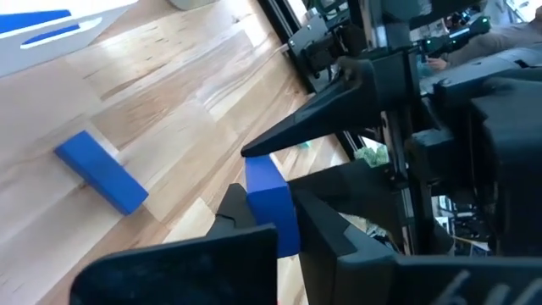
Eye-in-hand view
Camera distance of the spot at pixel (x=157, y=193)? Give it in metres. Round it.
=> The depth is 0.27 m.
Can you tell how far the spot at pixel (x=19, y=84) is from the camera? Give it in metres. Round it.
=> Depth: 0.21 m.
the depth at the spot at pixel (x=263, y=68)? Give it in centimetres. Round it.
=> Roughly 46 cm from the viewpoint.
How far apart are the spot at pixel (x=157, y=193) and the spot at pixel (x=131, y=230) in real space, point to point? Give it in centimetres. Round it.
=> About 4 cm.
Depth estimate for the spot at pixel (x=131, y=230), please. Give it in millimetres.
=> About 244 mm from the camera.
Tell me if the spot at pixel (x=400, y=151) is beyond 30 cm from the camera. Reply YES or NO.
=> NO
